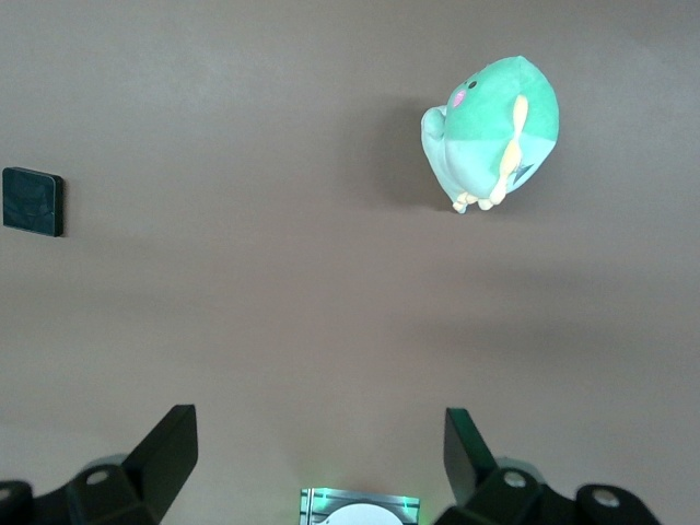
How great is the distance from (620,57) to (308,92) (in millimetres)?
384

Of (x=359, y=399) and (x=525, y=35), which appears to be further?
(x=359, y=399)

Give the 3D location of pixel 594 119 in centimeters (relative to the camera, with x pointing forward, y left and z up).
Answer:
(52.8, -30.4, 18.2)

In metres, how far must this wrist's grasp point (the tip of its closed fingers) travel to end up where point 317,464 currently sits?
0.569

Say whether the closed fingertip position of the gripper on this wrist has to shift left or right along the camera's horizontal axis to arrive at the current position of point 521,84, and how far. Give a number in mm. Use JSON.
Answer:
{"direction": "right", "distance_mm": 159}

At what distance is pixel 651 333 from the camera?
0.593 meters

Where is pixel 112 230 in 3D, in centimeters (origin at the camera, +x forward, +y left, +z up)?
(58.9, 33.7, 4.8)

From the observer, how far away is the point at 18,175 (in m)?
0.563

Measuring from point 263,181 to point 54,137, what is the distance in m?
0.286

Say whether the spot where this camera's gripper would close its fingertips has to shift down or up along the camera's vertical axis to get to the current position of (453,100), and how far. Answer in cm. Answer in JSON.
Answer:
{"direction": "up", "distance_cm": 21.8}

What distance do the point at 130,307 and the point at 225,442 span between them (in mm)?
256

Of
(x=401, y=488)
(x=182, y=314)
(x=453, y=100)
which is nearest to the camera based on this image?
(x=453, y=100)

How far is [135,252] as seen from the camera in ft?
1.954

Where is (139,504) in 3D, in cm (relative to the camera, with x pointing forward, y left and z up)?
(10.3, 5.2, -5.9)

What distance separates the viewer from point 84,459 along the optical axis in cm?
68.7

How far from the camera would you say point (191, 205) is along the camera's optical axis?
57.6cm

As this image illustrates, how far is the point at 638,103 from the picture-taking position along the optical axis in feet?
1.711

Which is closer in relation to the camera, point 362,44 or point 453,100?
point 453,100

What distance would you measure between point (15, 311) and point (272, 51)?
53.4cm

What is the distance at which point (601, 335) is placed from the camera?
1.960ft

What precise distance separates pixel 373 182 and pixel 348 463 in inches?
17.23

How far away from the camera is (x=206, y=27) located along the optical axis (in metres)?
0.521

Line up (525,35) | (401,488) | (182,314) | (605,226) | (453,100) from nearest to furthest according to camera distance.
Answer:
(453,100), (525,35), (605,226), (182,314), (401,488)

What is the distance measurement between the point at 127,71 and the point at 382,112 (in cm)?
33.0

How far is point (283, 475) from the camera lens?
2.221 feet

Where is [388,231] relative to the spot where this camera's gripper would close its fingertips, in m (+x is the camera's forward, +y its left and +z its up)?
(0.410, -0.059, 0.104)
